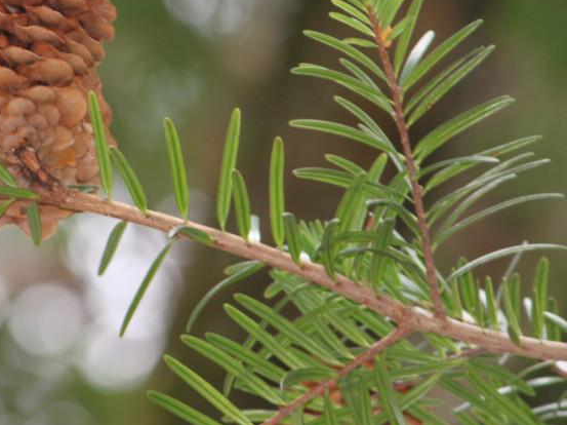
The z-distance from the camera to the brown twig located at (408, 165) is 22.6 cm.
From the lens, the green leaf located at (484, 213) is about 23.2 cm away.
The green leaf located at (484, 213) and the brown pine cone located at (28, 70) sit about 10.1 cm from each other.
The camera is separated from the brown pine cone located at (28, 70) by 23.8 cm.
